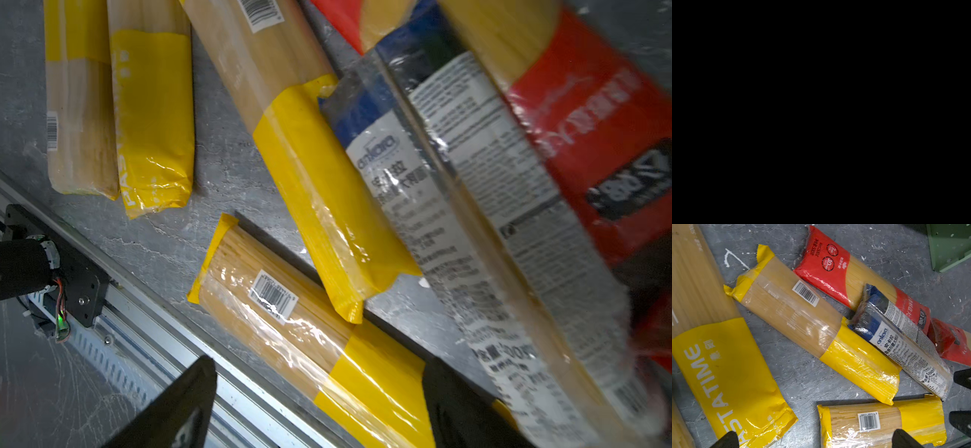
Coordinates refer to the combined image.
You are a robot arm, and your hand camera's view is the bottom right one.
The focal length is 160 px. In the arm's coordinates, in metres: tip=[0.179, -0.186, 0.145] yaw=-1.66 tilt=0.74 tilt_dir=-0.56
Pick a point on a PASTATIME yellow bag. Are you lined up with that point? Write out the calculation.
PASTATIME yellow bag: pixel (718, 369)
Spot straight below the gripper: (780, 411)
Offset right in the image: about -0.069 m
Offset up in the image: about 0.047 m
Image right, in the arm's axes = (cos(yaw), sin(yaw)) = (cos(-1.66), sin(-1.66)) = (-0.089, -0.996)
Image up, in the arm's axes = (-sin(yaw), cos(yaw)) = (0.996, -0.089)
Move = offset right * image right + offset up * image up = -0.069 * (-0.089, -0.996) + 0.047 * (0.996, -0.089) = (0.053, 0.065) m
Goal = tip + move = (0.179, -0.186) + (0.053, 0.065) = (0.232, -0.121) m
Length of the move = sqrt(0.053^2 + 0.065^2) = 0.084 m
Lined up (within 0.02 m)? 0.084 >= 0.02, so no
